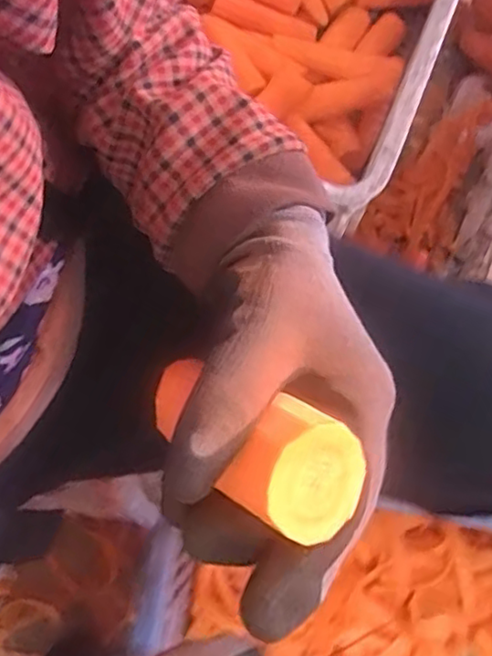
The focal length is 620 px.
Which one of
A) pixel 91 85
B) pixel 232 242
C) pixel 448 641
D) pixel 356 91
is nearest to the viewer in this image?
pixel 232 242

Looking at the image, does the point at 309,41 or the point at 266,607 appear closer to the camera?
the point at 266,607

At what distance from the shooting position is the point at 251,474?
22.6cm

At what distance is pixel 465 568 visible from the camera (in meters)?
0.634

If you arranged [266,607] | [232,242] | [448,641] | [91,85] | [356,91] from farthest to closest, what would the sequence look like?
[356,91], [448,641], [91,85], [232,242], [266,607]

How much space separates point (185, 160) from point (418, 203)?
534mm

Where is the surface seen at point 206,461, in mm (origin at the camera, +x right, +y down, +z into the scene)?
(-13, 43, 222)

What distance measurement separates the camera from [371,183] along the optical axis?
18.51 inches

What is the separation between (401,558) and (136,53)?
1.721 ft

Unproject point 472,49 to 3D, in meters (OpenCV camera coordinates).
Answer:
(0.302, -0.372, 0.782)

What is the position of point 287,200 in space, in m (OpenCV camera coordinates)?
(0.019, -0.059, 0.277)

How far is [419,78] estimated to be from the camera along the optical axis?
486 mm

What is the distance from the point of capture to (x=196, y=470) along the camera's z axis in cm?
22.1

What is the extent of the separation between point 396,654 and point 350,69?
61.4 centimetres

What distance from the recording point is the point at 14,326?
32.4 cm

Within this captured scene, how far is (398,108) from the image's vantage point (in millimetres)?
485

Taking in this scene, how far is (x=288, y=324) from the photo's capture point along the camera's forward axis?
0.239 meters

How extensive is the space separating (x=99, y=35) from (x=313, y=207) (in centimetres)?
12.7

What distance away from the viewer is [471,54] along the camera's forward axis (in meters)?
0.787

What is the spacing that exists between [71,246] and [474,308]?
0.732ft

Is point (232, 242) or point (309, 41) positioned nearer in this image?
point (232, 242)

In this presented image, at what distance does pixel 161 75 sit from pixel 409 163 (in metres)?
0.576

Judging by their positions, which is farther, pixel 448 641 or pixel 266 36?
pixel 266 36
